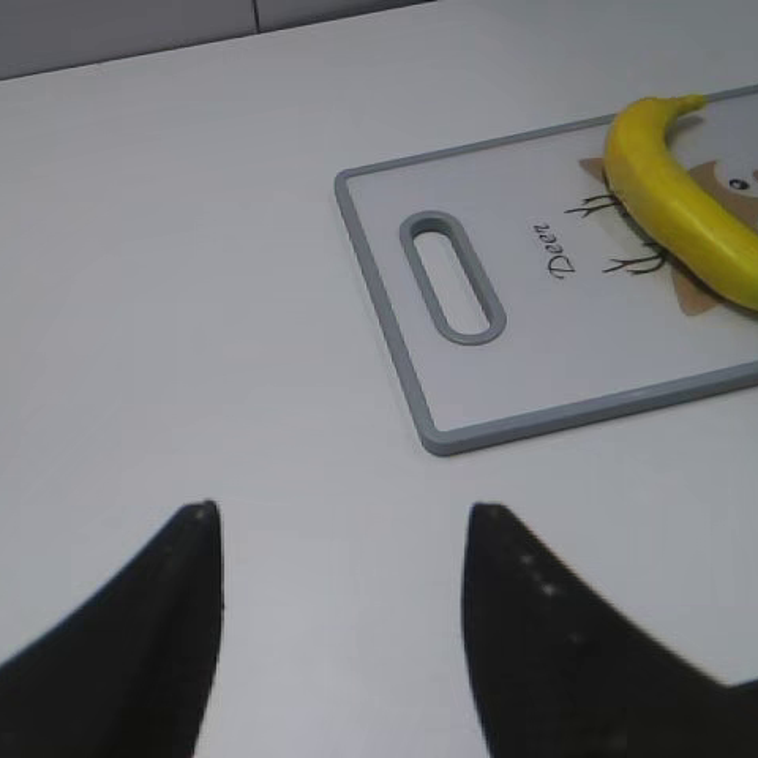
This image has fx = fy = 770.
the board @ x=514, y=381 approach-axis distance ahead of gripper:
272 millimetres
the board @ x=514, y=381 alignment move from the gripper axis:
right: 93 millimetres, down: 81 millimetres
